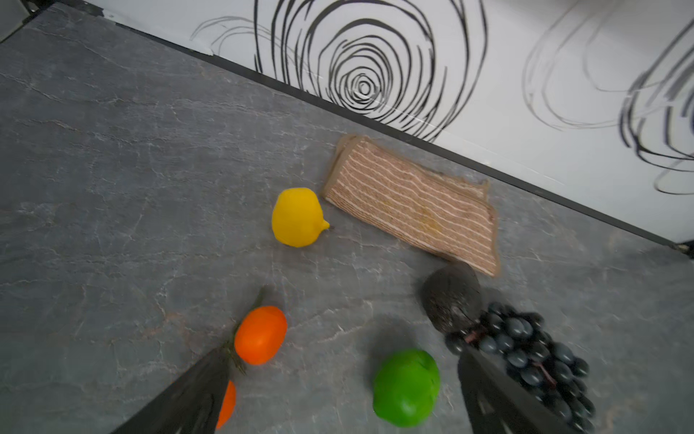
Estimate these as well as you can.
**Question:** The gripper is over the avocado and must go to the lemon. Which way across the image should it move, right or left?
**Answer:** Left

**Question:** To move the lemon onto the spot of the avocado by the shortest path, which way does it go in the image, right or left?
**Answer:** Right

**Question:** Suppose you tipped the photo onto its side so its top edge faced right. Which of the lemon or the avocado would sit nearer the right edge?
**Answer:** The lemon

